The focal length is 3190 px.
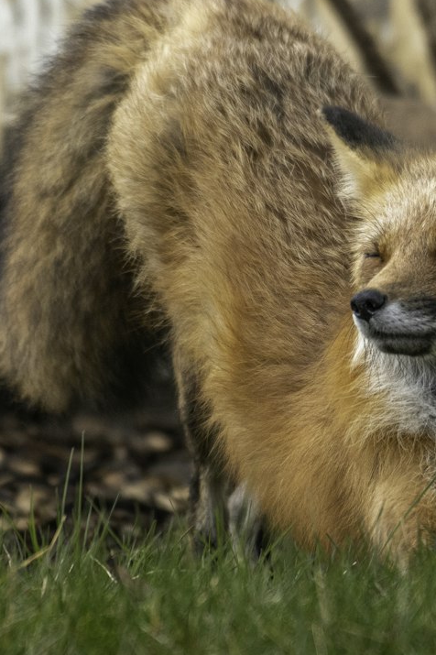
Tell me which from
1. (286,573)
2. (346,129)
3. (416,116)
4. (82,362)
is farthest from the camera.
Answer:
(416,116)

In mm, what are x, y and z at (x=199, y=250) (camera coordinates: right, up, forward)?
(-57, 233, 9655)

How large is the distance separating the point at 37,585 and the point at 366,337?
4.14 ft

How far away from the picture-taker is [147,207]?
984cm

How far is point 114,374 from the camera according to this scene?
35.0ft

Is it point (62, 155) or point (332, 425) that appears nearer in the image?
point (332, 425)

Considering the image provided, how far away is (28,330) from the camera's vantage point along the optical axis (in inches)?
408

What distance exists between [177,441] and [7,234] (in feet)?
13.1

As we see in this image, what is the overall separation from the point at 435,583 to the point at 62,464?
22.0 feet

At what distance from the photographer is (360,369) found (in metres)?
8.37

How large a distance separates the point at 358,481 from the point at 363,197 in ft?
3.01

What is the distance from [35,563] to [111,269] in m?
2.38

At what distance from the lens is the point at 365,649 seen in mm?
6145

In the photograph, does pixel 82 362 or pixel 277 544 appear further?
pixel 82 362

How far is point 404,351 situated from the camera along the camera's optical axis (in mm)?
7861

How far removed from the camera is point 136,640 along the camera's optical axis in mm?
6196

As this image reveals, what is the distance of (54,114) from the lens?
423 inches

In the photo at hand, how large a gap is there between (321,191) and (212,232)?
0.46 meters

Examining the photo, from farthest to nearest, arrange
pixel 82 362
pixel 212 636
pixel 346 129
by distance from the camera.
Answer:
pixel 82 362
pixel 346 129
pixel 212 636

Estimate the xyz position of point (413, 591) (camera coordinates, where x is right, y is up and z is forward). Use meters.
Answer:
(0.41, -0.55, 6.63)

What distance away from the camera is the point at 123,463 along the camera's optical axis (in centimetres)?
1385

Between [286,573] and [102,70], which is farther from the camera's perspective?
[102,70]

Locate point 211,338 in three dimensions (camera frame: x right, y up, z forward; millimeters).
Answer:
(-21, -33, 9669)
